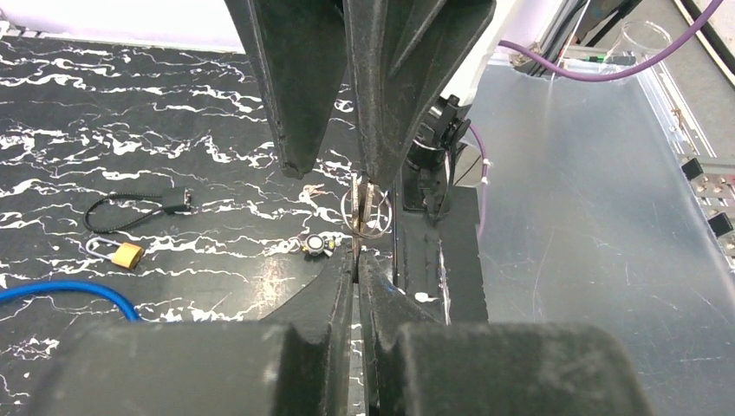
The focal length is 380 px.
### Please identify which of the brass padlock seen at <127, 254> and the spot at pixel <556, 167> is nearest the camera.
brass padlock seen at <127, 254>

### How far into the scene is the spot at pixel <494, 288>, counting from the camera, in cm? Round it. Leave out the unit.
51

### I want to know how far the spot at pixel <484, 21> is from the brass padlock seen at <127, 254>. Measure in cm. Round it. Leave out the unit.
50

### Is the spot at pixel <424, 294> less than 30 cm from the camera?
no

